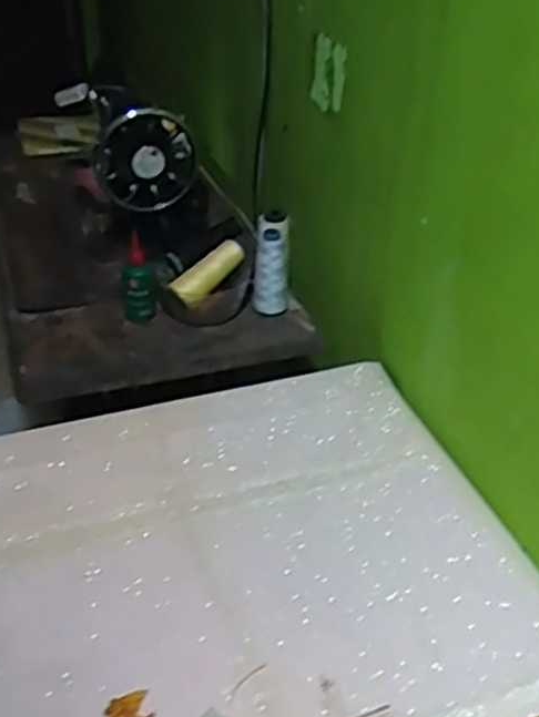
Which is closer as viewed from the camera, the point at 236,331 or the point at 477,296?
the point at 477,296

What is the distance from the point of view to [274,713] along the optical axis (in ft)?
1.876

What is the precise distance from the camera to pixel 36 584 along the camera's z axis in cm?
67.2

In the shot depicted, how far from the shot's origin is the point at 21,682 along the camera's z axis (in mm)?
593

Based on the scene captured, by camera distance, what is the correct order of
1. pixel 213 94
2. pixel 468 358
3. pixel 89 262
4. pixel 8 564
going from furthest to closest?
pixel 213 94 > pixel 89 262 > pixel 468 358 > pixel 8 564

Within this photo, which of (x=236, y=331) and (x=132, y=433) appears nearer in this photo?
(x=132, y=433)

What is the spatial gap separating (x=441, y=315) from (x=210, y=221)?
0.439 metres

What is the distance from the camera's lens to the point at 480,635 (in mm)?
633

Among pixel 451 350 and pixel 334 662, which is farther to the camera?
pixel 451 350

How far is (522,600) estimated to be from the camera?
0.664 m

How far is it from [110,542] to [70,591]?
0.064 metres

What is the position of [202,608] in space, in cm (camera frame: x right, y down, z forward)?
(-5.7, 21.4, 64.6)

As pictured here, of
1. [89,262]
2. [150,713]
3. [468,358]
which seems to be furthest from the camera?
[89,262]

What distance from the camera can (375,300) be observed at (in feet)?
2.982

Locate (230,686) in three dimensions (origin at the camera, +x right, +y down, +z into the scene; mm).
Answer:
(-31, 255, 587)

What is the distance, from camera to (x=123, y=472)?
0.781m

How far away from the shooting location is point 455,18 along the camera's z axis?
663 mm

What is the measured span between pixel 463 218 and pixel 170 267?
0.391 metres

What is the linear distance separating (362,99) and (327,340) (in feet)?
0.942

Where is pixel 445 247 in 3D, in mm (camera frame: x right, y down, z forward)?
(171, -108, 758)

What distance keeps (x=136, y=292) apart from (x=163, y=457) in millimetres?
258

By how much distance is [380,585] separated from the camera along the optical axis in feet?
2.211

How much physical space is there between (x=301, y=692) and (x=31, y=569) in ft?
0.887
